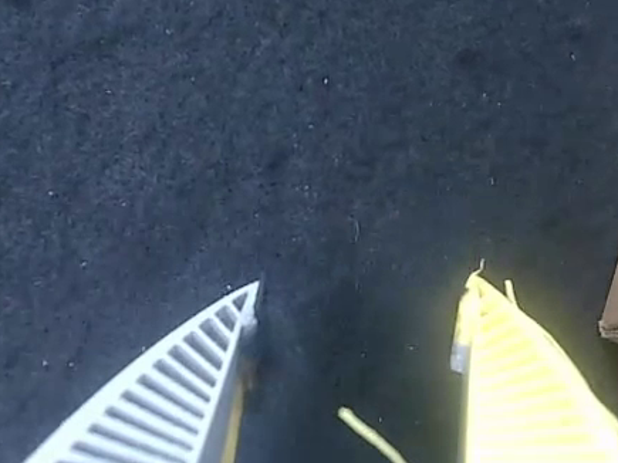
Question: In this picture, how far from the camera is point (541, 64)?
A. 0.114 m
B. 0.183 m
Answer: B.

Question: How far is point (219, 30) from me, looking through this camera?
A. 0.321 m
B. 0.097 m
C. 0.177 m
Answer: C.

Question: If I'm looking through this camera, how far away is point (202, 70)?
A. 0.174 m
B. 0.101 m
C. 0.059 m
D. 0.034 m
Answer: A.

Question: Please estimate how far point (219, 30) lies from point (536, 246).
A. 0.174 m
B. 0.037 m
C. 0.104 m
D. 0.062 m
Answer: C.

